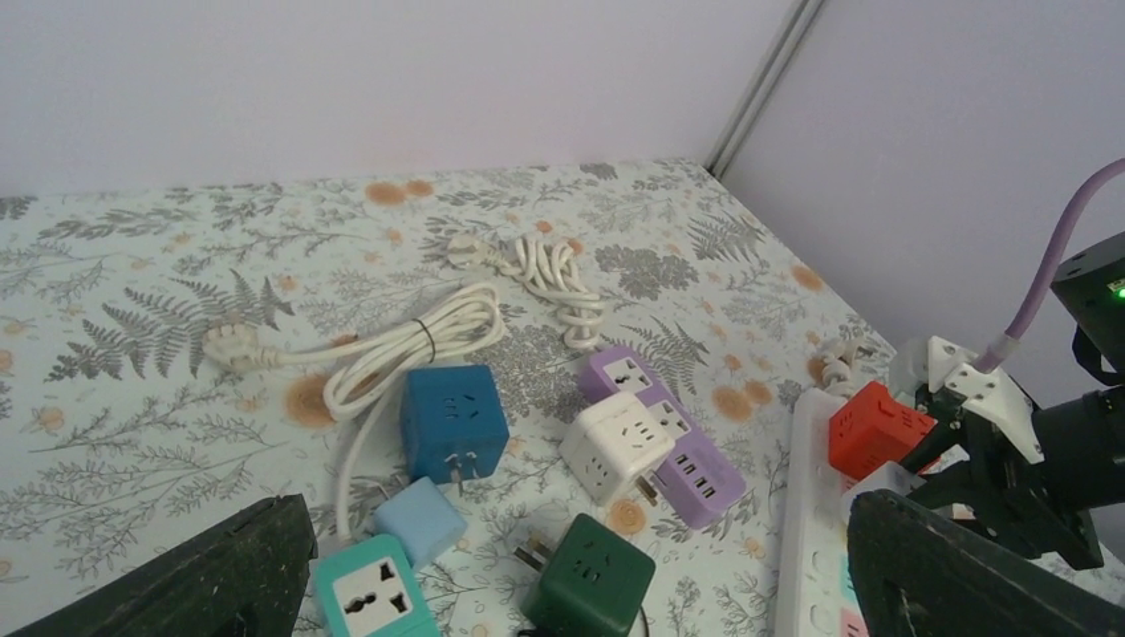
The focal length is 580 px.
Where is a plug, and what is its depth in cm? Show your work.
Position in the image: (588, 591)
Endpoints: (517, 552), (641, 602)
Size in pixels = √((641 − 517)² + (602 − 552)²) = 134 px
Physical size ≈ 8.1 cm
Depth = focal length × physical size ÷ size in pixels = 580 × 8.1 ÷ 134 = 35.1 cm
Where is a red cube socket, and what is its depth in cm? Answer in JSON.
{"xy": [877, 427], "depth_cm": 44.9}
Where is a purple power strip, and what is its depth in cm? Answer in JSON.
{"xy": [701, 483], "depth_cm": 43.8}
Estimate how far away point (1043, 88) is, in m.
0.589
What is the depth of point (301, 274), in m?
0.493
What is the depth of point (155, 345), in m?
0.404
